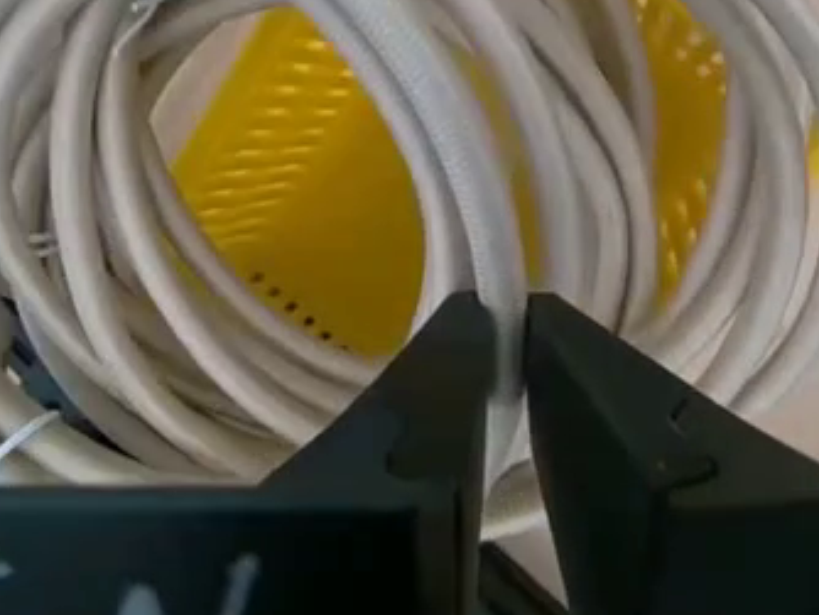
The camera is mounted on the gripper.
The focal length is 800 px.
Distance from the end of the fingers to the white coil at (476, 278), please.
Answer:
Around 11 mm
